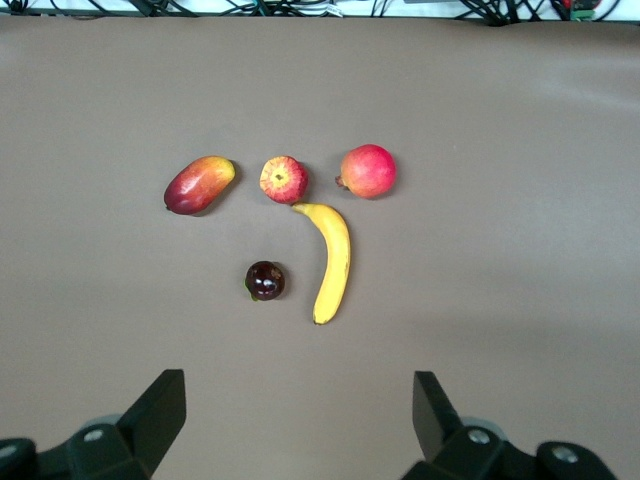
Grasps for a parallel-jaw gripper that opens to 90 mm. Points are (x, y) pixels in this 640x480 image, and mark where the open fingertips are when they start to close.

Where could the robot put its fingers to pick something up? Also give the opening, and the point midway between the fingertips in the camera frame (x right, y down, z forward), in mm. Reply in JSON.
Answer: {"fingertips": [[367, 201], [371, 142]], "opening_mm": 85, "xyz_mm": [67, -105, 561]}

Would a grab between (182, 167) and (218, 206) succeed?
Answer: Yes

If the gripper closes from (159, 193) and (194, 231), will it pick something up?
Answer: No

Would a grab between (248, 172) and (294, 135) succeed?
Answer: No

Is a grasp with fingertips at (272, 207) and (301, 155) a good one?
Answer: Yes

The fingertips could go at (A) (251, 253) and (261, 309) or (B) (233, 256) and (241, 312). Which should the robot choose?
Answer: A

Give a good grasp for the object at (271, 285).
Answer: [[257, 255], [278, 303]]

